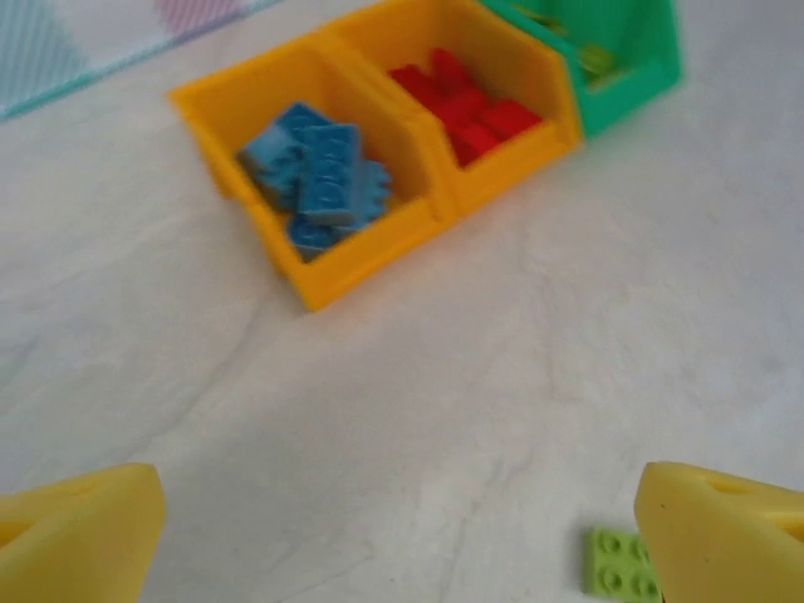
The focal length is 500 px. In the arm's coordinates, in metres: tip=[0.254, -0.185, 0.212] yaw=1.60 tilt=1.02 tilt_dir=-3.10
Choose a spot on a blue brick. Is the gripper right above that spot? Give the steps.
Blue brick: at (331, 187)
Where the gripper would land: (406, 569)
Offset right in the picture ~ -0.043 m
Offset up in the picture ~ 0.213 m
Picture right, in the arm's axes = (cos(yaw), sin(yaw)) = (cos(1.60), sin(1.60)) = (-0.029, 1.000)
Picture up, in the arm's axes = (-sin(yaw), cos(yaw)) = (-1.000, -0.029)
Move = offset right * picture right + offset up * picture up = -0.043 * (-0.029, 1.000) + 0.213 * (-1.000, -0.029) = (-0.212, -0.049) m
Target = tip + move = (0.254, -0.185) + (-0.212, -0.049) = (0.042, -0.234) m
Distance to move = sqrt((-0.212)**2 + (-0.049)**2) = 0.218 m
Lined up (within 0.02 m)? 0.218 >= 0.02, so no
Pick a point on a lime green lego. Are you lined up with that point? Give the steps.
Lime green lego: at (621, 574)
Where the gripper would land: (406, 569)
Offset right in the picture ~ 0.104 m
Offset up in the picture ~ -0.005 m
Picture right, in the arm's axes = (cos(yaw), sin(yaw)) = (cos(1.60), sin(1.60)) = (-0.029, 1.000)
Picture up, in the arm's axes = (-sin(yaw), cos(yaw)) = (-1.000, -0.029)
Move = offset right * picture right + offset up * picture up = 0.104 * (-0.029, 1.000) + (-0.005) * (-1.000, -0.029) = (0.002, 0.104) m
Target = tip + move = (0.254, -0.185) + (0.002, 0.104) = (0.256, -0.081) m
Distance to move = sqrt(0.002**2 + 0.104**2) = 0.104 m
Lined up (within 0.02 m)? 0.104 >= 0.02, so no
